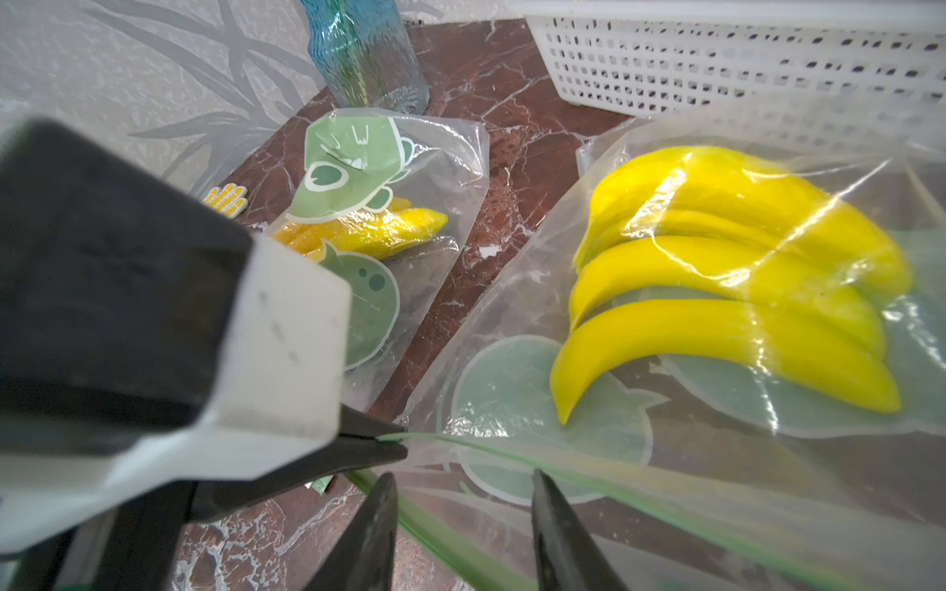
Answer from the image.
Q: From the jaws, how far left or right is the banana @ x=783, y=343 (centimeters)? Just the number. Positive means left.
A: -15.2
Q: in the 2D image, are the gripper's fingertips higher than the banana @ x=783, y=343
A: no
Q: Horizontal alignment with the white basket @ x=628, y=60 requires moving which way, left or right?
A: right
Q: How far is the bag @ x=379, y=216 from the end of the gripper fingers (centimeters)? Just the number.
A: 25.3
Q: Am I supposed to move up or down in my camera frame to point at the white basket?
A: up
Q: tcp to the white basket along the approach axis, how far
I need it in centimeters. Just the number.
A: 25.2
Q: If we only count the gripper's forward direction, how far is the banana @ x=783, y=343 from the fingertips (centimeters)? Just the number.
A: 7.1
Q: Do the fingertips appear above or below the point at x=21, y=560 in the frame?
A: above
